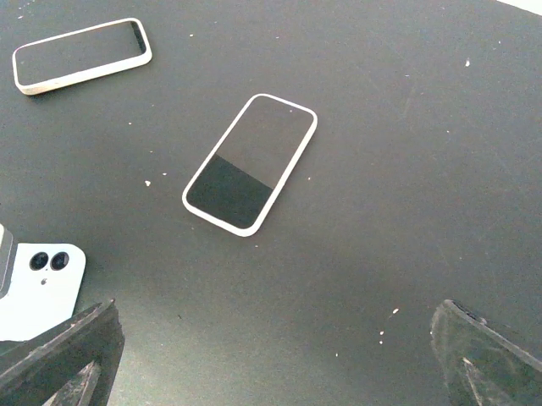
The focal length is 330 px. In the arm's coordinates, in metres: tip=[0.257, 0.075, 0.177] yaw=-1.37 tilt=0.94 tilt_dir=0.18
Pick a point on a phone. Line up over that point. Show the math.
Phone: pixel (232, 192)
Going straight down, the gripper lands at: (269, 356)
Gap right in the picture ≈ -0.035 m
Gap up in the picture ≈ 0.135 m
Picture right, in the arm's axes = (cos(yaw), sin(yaw)) = (cos(-1.37), sin(-1.37)) = (0.199, -0.980)
Picture up, in the arm's axes = (-sin(yaw), cos(yaw)) = (0.980, 0.199)
Move = gap right * picture right + gap up * picture up = -0.035 * (0.199, -0.980) + 0.135 * (0.980, 0.199) = (0.125, 0.061) m
New position = tip + move = (0.257, 0.075) + (0.125, 0.061) = (0.382, 0.136) m
Distance to move = sqrt(0.125^2 + 0.061^2) = 0.139 m
Already lined up (within 0.02 m)? 0.139 >= 0.02, so no
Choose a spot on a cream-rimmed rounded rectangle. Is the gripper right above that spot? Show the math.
Cream-rimmed rounded rectangle: pixel (240, 232)
Going straight down, the gripper lands at: (269, 356)
Gap right in the picture ≈ -0.026 m
Gap up in the picture ≈ 0.096 m
Picture right, in the arm's axes = (cos(yaw), sin(yaw)) = (cos(-1.37), sin(-1.37)) = (0.199, -0.980)
Picture up, in the arm's axes = (-sin(yaw), cos(yaw)) = (0.980, 0.199)
Move = gap right * picture right + gap up * picture up = -0.026 * (0.199, -0.980) + 0.096 * (0.980, 0.199) = (0.089, 0.045) m
New position = tip + move = (0.257, 0.075) + (0.089, 0.045) = (0.346, 0.120) m
Distance to move = sqrt(0.089^2 + 0.045^2) = 0.100 m
Lined up (within 0.02 m)? 0.100 >= 0.02, so no
